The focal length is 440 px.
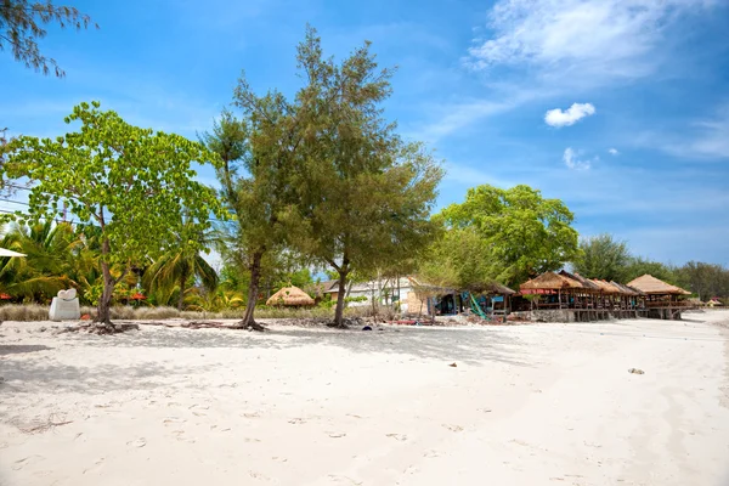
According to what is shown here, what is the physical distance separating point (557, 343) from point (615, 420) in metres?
10.0

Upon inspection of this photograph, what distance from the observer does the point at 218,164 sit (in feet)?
45.8

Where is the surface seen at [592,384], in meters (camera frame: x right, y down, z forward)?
(4.10, 2.55, 7.92)

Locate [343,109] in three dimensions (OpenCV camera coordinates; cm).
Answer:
(-75, -472, 1562)

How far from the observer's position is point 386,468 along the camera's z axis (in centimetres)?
371

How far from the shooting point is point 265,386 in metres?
6.32

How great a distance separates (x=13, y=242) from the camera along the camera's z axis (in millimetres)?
20656

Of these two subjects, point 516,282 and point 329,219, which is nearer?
point 329,219

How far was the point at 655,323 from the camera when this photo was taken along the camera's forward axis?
32.4m

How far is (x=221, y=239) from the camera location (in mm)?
18500

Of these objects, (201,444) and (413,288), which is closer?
(201,444)

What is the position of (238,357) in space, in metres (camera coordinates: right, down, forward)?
(-2.51, 2.30, 8.80)

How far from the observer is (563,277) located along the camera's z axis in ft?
103

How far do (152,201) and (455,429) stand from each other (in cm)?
1070

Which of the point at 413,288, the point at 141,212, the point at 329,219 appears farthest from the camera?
the point at 413,288

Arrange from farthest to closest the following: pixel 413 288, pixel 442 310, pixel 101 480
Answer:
pixel 442 310, pixel 413 288, pixel 101 480

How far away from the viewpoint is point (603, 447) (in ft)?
14.9

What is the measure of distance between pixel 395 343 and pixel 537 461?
872 cm

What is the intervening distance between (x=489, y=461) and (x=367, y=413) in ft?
5.56

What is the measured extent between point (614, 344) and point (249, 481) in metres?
15.9

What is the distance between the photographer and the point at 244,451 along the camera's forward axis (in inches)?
152

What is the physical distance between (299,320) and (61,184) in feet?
37.4
